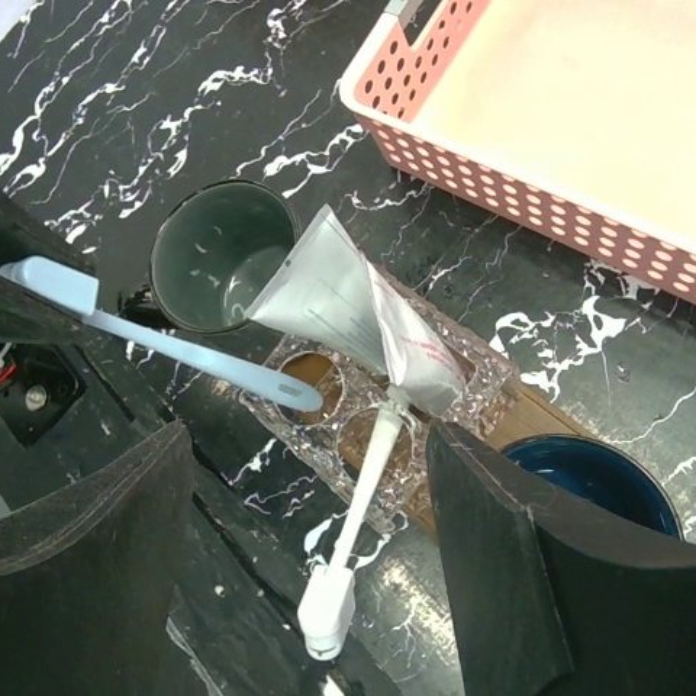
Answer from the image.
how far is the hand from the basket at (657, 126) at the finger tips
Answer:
About 363 mm.
